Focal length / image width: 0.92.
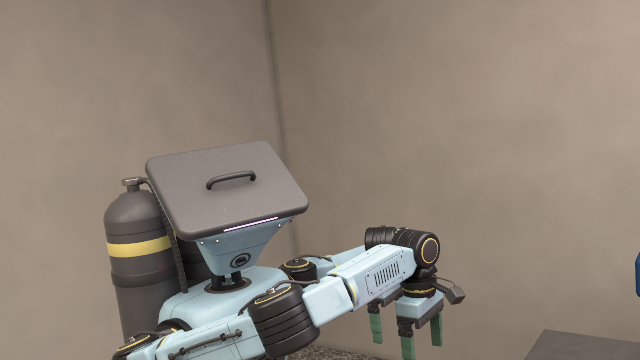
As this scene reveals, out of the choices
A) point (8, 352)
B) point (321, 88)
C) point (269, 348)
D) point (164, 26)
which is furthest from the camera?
point (321, 88)

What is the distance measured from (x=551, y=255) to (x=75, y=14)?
2443 mm

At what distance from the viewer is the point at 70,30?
250.6 cm

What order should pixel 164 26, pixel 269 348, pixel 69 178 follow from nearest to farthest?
pixel 269 348 → pixel 69 178 → pixel 164 26

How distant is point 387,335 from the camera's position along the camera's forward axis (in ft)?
11.490

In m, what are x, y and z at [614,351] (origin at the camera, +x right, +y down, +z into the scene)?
(0.858, 0.499, 1.719)

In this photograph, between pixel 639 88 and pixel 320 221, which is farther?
pixel 320 221

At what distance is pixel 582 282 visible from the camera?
9.195 ft

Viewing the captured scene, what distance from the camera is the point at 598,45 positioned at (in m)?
2.570

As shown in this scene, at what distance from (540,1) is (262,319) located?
90.89 inches

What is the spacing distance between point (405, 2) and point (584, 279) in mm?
1624

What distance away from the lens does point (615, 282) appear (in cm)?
271.8

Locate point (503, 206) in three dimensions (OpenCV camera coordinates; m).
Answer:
(0.917, 0.132, 2.950)

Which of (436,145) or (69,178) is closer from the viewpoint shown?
(69,178)

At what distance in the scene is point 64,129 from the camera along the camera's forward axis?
2484 mm

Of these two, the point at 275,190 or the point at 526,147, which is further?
the point at 526,147

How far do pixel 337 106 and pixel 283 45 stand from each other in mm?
514

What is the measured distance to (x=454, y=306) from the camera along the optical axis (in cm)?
321.3

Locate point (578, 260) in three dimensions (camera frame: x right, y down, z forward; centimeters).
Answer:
(122.4, 38.1, 279.4)

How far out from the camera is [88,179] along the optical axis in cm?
257.7

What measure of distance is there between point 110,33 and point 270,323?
2.156m

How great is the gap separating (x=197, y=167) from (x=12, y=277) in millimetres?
1546

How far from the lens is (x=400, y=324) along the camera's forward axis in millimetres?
1071
